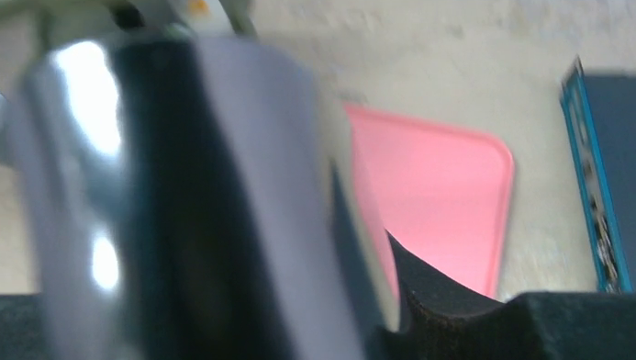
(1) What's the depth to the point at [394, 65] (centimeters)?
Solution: ~48.8 cm
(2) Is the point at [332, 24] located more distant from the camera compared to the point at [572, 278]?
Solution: yep
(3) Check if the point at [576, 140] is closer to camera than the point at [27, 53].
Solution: yep
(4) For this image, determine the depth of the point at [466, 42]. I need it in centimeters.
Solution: ~49.1 cm
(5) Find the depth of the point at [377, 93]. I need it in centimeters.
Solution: ~47.3 cm
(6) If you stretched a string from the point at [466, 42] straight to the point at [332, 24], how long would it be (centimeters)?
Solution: ~17.3 cm
